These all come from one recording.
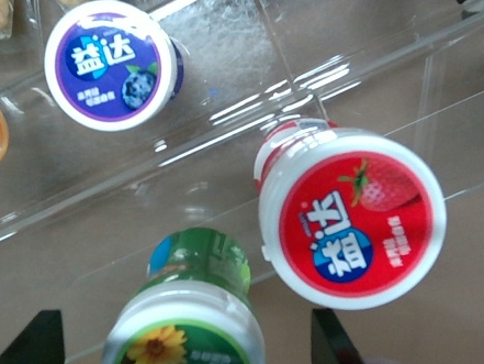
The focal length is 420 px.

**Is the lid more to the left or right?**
Left

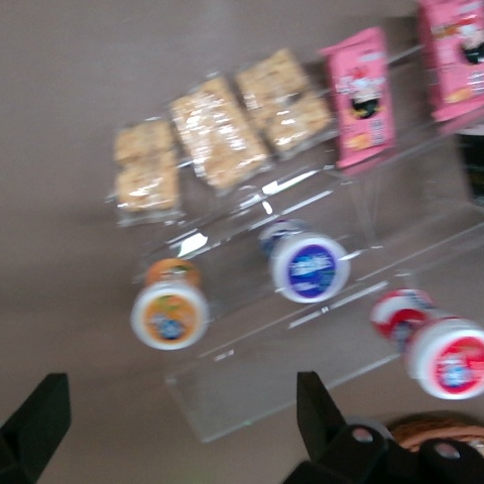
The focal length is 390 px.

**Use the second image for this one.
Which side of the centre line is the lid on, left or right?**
Left

